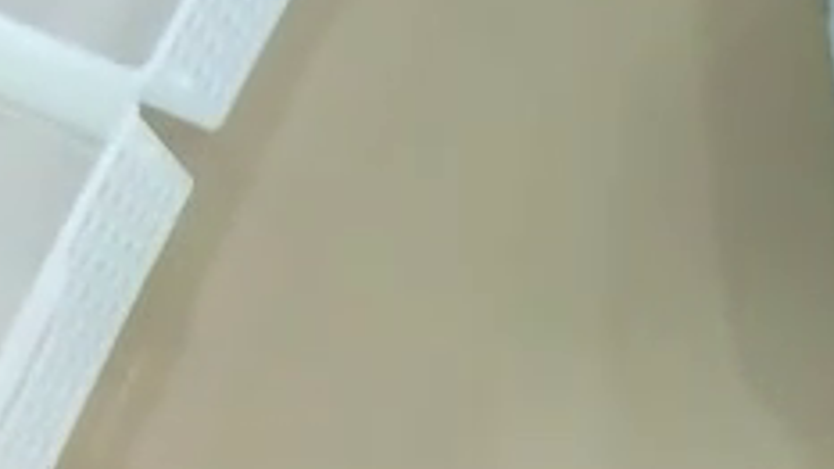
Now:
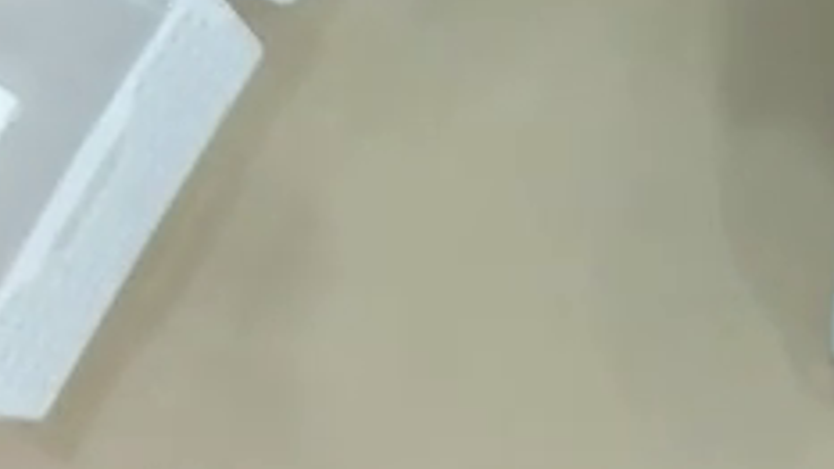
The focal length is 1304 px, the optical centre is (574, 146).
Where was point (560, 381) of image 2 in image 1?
out of view
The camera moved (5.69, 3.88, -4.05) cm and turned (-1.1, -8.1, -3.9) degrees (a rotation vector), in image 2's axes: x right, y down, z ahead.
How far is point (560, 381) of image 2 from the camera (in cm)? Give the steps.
In image 1: out of view, so can't triangulate
Depth: about 47.3 cm
